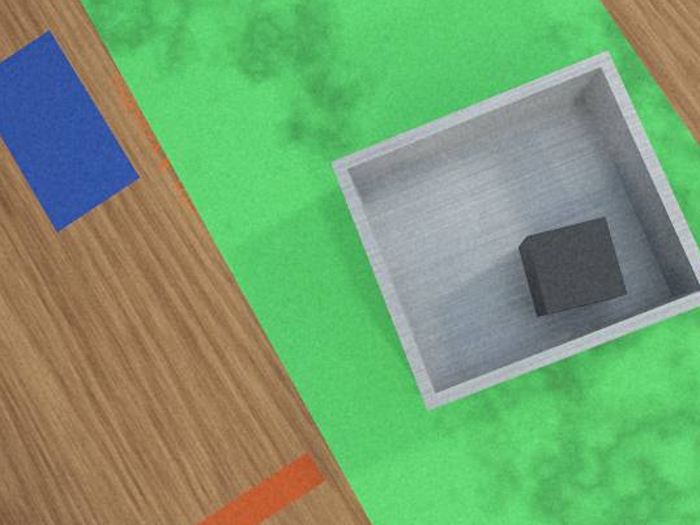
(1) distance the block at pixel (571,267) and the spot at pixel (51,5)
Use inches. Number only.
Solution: 11.2
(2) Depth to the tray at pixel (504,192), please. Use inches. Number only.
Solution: 13.2
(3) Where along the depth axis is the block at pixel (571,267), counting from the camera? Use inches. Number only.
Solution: 11.6
